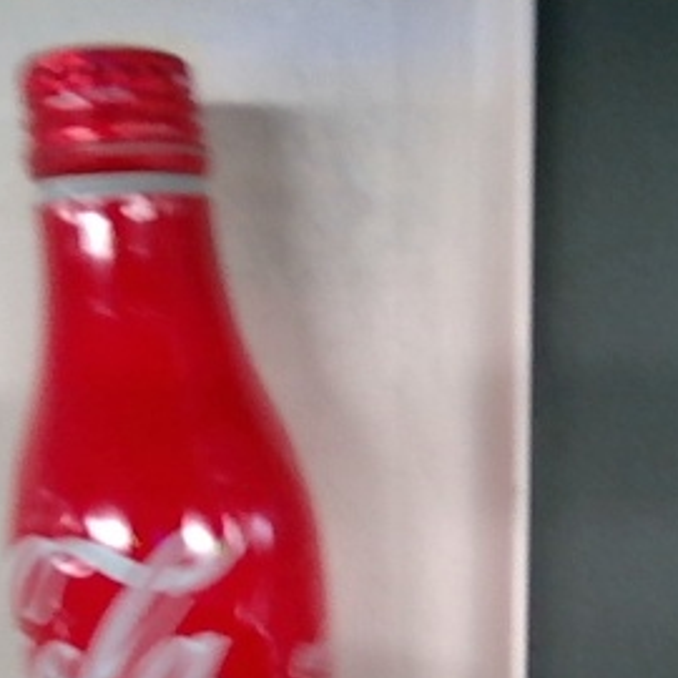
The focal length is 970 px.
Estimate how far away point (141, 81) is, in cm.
14.0
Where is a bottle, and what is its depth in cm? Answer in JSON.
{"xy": [164, 541], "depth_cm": 13.9}
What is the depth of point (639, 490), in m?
0.203
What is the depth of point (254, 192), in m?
0.185
